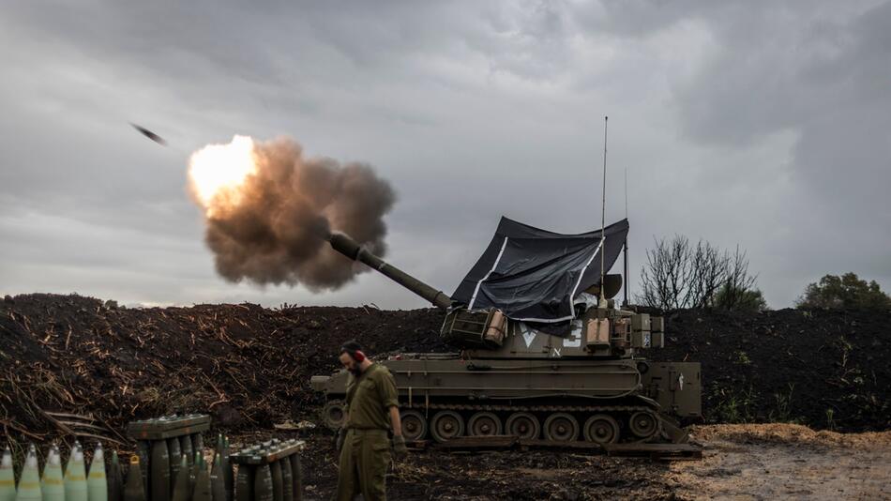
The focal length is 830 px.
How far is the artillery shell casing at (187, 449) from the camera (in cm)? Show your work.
Opposite edges: (185, 435), (189, 464)
Physical size ≈ 29.1 cm
Size in the image = √((189 - 185)² + (464 - 435)²) = 29 px
Distance = focal length · physical size / size in the image = 830 · 29.1 / 29 = 832.9 cm
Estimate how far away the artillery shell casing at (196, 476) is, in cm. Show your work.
Opposite edges: (197, 452), (197, 500)
Physical size ≈ 42.1 cm
Size in the image = 500 - 452 = 48 px
Distance = focal length · physical size / size in the image = 830 · 42.1 / 48 = 728.0 cm
